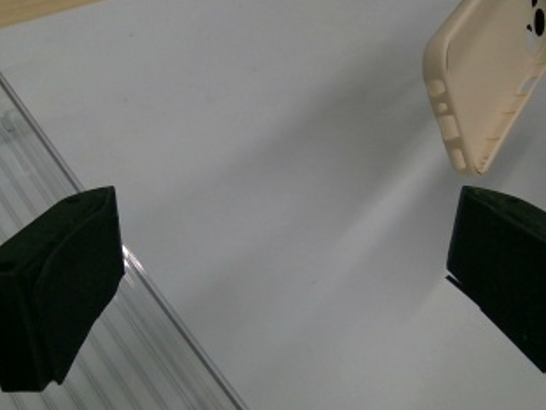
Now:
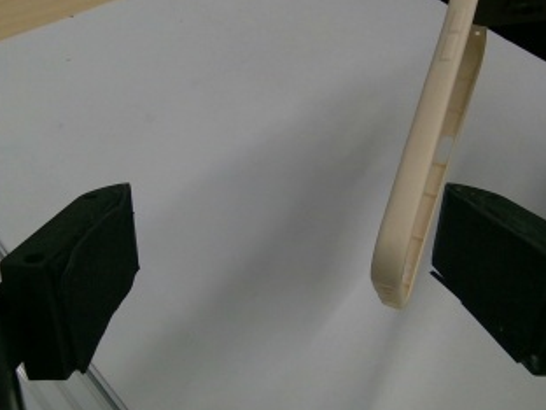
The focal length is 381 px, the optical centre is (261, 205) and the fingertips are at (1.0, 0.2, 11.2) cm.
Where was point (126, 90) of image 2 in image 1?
[186, 69]
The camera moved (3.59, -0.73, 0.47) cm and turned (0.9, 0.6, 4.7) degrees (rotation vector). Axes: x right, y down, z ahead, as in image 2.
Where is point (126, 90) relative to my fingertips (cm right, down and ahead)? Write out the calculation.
In image 1: (186, 69)
Lens distortion: small
Corrected for the turn = (186, 69) rotated by (-0.9, -0.6, -4.7) degrees = (172, 82)
Parallax in x = 172 − 126 = 46 px
Pixels from centre = 172 − 261 = -89 px
Depth = (focal length × move right − pixels from centre × move ahead) / parallax = (381 × 3.59 − (-89) × 0.47) / 46 = (1367.79 − (-41.83)) / 46 = 1409.62 / 46 = 30.6 cm
Right of the camera = (x − centre x) × depth / focal length = (126 − 261) × 30.6 / 381 = -10.8 cm
Down from the camera = (y − centre y) × depth / focal length = (90 − 205) × 30.6 / 381 = -9.2 cm
Offset = (right, down, depth) − fingertips = (-10.8, -9.2, 30.6) − (1.0, 0.2, 11.2) = (-11.8, -9.4, 19.4) cm
Would the fingertips close on that exact spot? no
